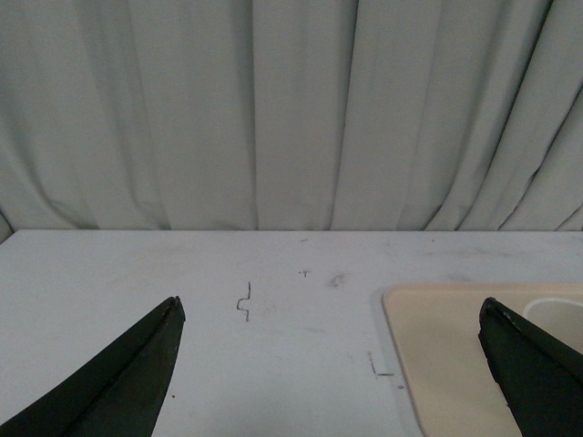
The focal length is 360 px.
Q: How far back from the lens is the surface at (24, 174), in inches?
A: Somewhere near 20.9 in.
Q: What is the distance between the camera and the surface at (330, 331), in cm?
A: Estimated at 42.1 cm.
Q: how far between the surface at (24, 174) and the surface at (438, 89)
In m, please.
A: Just about 0.595 m.
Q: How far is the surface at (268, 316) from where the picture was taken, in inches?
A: 17.3 in from the camera.
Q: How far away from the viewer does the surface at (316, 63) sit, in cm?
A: It's 43.1 cm away.
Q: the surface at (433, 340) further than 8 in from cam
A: yes
